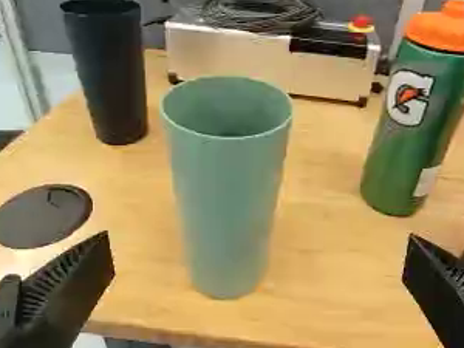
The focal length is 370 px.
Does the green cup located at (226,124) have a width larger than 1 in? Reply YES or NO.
YES
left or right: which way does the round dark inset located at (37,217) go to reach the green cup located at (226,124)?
right
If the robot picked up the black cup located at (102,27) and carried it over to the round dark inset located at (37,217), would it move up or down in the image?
down
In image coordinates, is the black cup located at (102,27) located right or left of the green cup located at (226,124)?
left
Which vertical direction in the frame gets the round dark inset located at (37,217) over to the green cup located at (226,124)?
up
